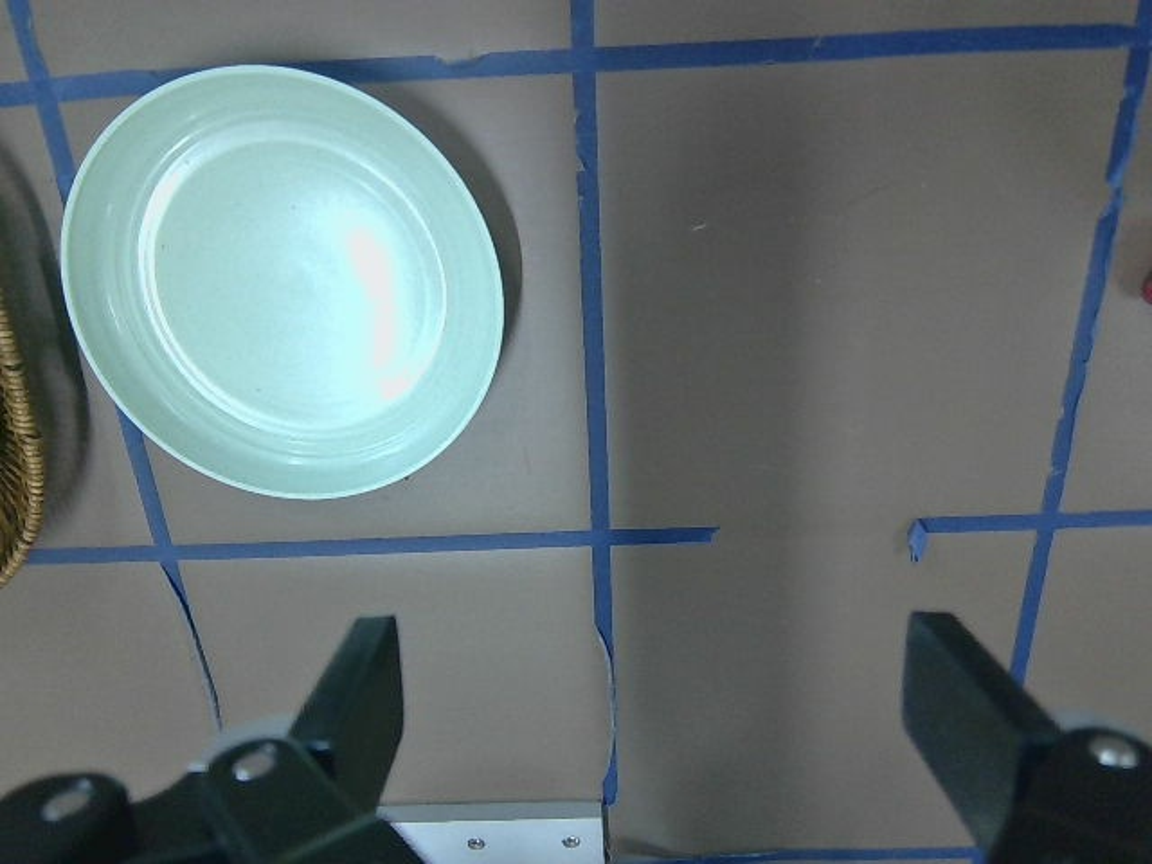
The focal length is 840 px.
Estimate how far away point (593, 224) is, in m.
0.386
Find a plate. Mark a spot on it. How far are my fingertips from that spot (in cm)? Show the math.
Where the fingertips would meet: at (650, 634), depth ≈ 15.9 cm
Plate: at (281, 270), depth ≈ 38.9 cm
Forward = object depth − fingertip depth = 38.9 − 15.9 = 23.0 cm
Right of the fingertips ≈ -15.4 cm
Down from the fingertips ≈ -11.2 cm
Total distance = √(forward² + right² + down²) = √(23.0² + (-15.4)² + (-11.2)²) = 29.9 cm
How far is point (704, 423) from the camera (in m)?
0.425
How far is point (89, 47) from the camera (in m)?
0.359
